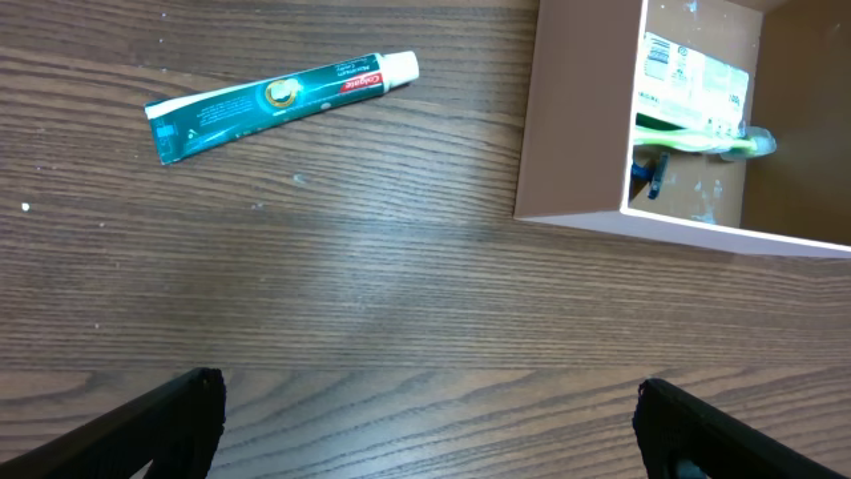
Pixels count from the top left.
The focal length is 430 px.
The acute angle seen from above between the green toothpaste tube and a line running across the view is 18 degrees.
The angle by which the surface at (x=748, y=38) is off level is 1 degree.
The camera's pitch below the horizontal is 76 degrees.
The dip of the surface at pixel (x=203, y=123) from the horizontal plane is 9 degrees.
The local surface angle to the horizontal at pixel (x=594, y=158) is 90 degrees.
